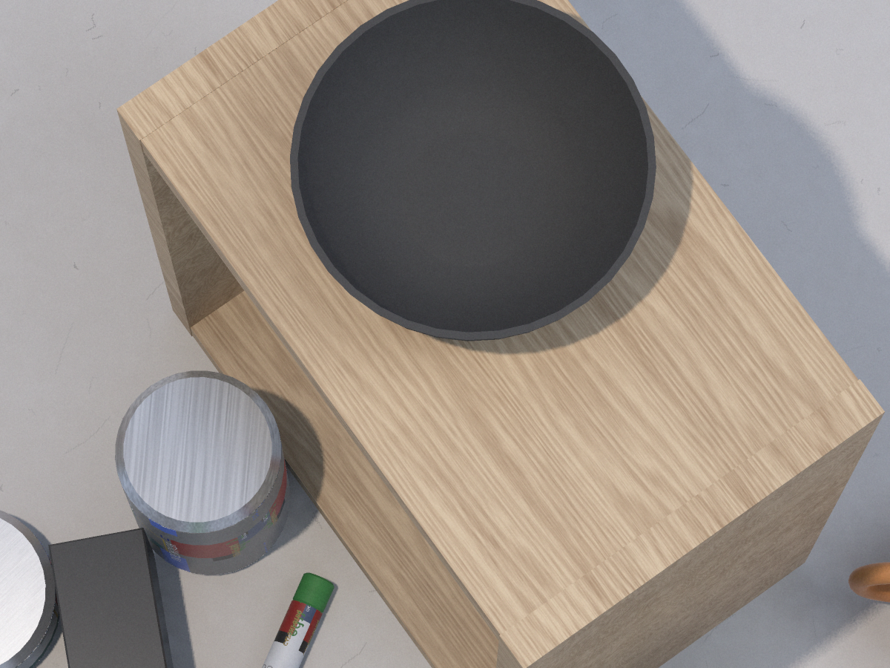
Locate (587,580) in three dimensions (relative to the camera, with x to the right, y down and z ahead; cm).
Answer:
(5.5, 9.4, 138.4)

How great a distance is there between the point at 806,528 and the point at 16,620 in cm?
36.6

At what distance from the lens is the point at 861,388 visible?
1.403 meters

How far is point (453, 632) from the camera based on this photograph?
1.680m

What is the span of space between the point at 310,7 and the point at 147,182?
0.361 ft

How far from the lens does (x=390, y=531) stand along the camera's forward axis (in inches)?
66.60

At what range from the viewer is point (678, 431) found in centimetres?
139.9

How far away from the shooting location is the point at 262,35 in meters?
1.438

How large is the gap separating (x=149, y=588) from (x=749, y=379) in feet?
1.164

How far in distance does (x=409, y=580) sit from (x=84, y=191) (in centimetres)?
25.0

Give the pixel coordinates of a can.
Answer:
[204, 471]

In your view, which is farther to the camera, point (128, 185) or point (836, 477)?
point (128, 185)

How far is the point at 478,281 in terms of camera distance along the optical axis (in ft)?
4.619

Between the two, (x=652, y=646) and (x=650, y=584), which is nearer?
(x=650, y=584)

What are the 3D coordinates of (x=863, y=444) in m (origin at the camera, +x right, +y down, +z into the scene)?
(0.167, 0.044, 1.447)

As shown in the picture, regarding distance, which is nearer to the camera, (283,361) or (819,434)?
(819,434)

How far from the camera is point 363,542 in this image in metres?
1.690

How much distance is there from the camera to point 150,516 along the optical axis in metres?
1.600
